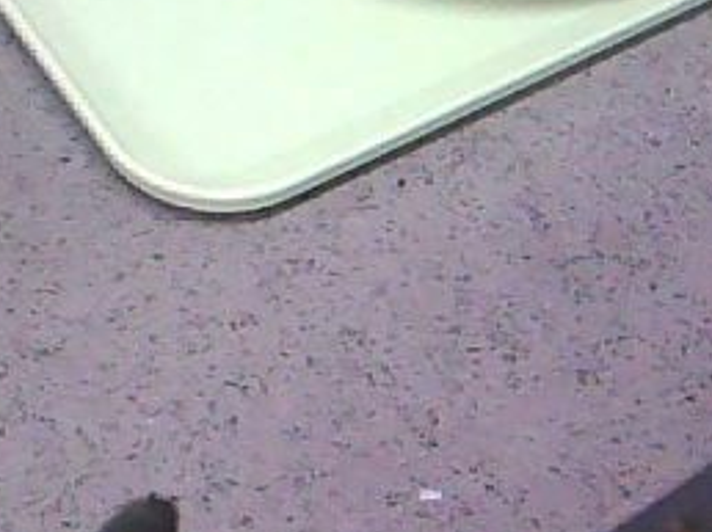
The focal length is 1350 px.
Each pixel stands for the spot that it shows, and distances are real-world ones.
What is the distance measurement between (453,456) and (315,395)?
3.7 cm

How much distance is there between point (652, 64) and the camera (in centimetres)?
40.4

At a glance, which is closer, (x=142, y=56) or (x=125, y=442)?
(x=125, y=442)

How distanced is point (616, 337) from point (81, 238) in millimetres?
140

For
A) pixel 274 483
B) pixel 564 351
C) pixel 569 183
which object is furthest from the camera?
pixel 569 183

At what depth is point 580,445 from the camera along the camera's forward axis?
0.328 m

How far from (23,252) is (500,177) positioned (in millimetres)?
128

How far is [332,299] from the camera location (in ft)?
1.135

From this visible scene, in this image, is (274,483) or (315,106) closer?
(274,483)

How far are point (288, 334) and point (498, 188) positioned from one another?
0.075 m

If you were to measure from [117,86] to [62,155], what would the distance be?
2.6cm

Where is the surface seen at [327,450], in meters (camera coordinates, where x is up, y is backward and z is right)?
(-0.044, -0.322, -0.007)

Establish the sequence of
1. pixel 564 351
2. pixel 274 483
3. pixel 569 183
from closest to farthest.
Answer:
pixel 274 483 → pixel 564 351 → pixel 569 183

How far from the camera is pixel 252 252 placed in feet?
1.155

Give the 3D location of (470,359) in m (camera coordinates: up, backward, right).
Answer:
(-0.024, -0.340, 0.029)

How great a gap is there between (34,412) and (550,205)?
146 millimetres

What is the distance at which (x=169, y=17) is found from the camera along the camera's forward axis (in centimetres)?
39.2

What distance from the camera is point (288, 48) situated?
1.279 feet

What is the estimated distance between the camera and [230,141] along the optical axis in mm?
369

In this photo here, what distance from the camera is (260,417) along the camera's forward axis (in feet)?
1.066

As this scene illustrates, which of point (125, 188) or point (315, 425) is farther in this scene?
point (125, 188)

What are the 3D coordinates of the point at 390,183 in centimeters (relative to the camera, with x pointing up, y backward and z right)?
(2.3, -36.9, 0.9)

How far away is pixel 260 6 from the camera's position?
398 mm
